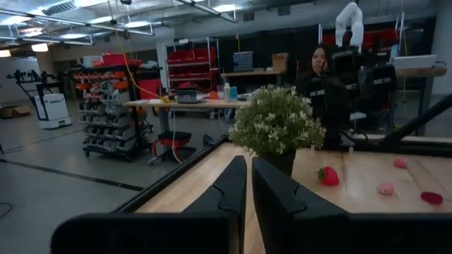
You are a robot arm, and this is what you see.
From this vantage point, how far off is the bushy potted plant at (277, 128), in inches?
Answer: 19.0 inches from the camera.
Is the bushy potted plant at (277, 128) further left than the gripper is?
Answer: Nope
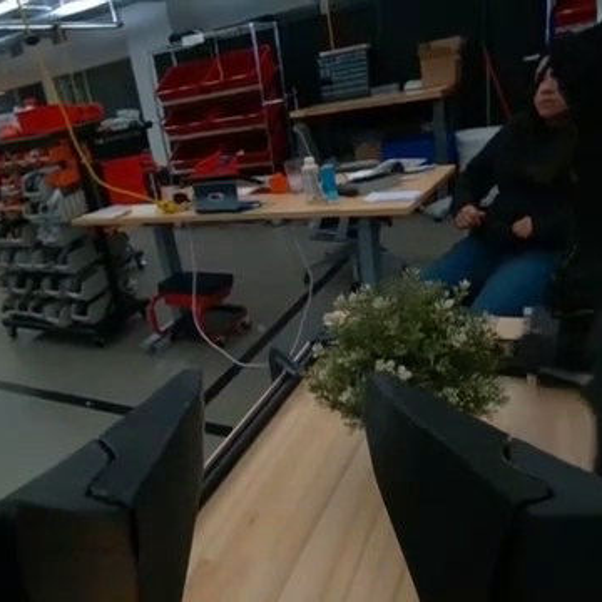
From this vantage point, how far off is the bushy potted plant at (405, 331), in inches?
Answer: 20.0 inches from the camera.
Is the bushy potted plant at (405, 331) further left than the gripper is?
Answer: Nope
